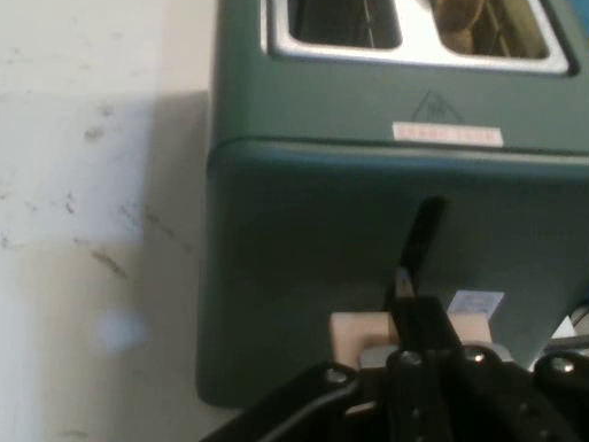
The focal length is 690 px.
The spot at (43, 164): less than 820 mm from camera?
yep
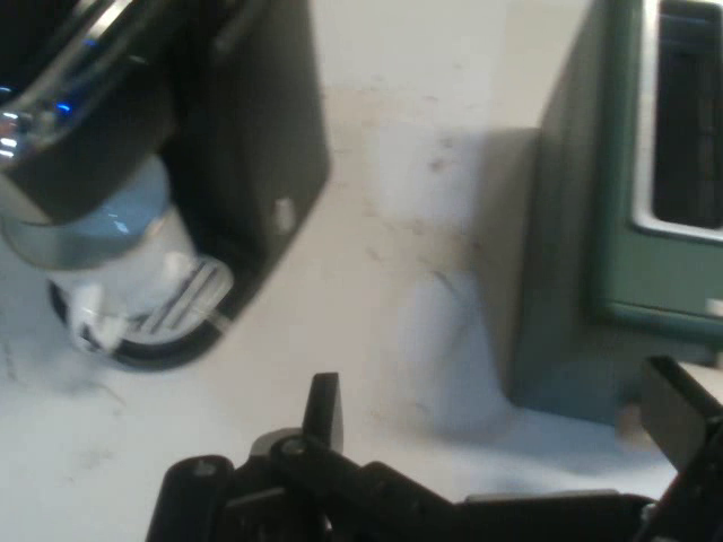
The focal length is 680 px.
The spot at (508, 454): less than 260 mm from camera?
nope
